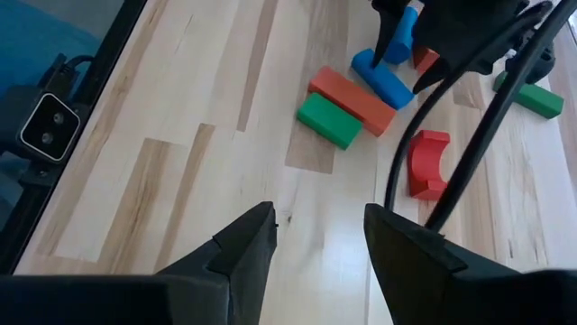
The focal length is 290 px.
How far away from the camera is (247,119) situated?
0.943 feet

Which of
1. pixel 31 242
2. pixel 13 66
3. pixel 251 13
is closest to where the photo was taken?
pixel 31 242

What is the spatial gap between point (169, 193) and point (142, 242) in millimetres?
44

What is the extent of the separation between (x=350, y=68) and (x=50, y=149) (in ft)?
0.951

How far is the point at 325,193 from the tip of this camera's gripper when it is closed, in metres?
0.163

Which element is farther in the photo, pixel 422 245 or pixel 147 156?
pixel 147 156

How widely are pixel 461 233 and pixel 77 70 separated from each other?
0.397 metres

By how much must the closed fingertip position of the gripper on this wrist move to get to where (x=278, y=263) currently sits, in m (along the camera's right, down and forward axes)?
(-0.023, 0.064, 0.134)

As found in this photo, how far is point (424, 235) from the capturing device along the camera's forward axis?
7.5cm

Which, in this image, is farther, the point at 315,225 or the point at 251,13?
the point at 251,13

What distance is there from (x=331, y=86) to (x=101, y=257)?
0.829 feet

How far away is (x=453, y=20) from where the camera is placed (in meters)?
0.193

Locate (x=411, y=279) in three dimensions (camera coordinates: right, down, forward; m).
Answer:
(0.029, 0.028, 0.070)

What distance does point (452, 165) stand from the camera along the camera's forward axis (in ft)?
0.984

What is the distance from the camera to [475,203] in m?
0.288

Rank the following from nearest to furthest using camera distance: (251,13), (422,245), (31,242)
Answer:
(422,245) < (31,242) < (251,13)

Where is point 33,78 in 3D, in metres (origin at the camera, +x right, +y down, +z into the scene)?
(-0.493, -0.162, 0.548)

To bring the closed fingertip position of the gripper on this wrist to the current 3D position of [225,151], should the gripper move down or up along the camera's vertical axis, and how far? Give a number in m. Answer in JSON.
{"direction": "up", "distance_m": 0.030}

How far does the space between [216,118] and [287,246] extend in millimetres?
137

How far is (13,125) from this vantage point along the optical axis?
200 mm

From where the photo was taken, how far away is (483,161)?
0.308 metres

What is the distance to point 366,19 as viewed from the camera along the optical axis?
0.359 metres

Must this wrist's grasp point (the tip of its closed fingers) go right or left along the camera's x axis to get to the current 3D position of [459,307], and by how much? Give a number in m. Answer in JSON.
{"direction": "right", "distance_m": 0.020}

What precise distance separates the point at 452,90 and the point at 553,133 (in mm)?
126

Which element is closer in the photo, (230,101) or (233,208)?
(233,208)

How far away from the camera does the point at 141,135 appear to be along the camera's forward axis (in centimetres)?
26.6

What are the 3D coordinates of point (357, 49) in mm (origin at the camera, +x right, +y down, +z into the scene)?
(75, -133, 340)
